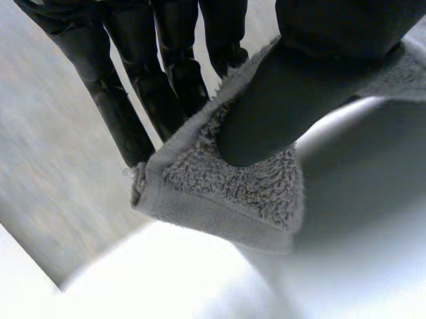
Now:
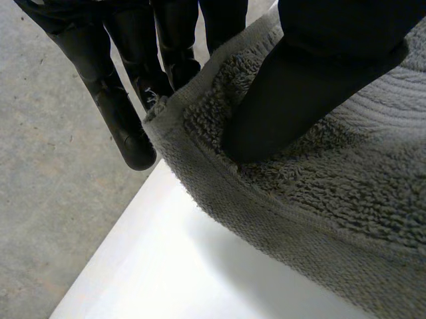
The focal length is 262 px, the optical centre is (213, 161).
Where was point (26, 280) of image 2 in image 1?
[75, 236]
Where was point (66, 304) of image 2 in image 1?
[95, 268]
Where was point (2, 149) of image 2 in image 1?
[100, 134]
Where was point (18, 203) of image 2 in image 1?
[94, 177]
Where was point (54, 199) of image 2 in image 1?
[118, 184]
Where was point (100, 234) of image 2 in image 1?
[139, 224]
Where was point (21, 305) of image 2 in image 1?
[64, 253]
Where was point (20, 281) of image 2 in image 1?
[71, 235]
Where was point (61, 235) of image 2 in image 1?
[112, 213]
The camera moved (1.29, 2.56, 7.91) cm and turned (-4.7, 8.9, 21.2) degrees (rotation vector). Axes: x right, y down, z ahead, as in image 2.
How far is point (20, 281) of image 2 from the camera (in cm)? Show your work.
Same point in image 1: (71, 235)
Lens distortion: small
Corrected for the turn = (71, 235) rotated by (4.7, -8.9, -21.2) degrees = (56, 275)
Parallax in x = 56 - 20 = 36 px
Pixels from centre = 56 - 213 = -157 px
Depth = (focal length × move right - pixels from centre × move ahead) / parallax = (262 × 1.29 - (-157) × 7.91) / 36 = (337.98 - (-1241.87)) / 36 = 1579.85 / 36 = 43.9 cm
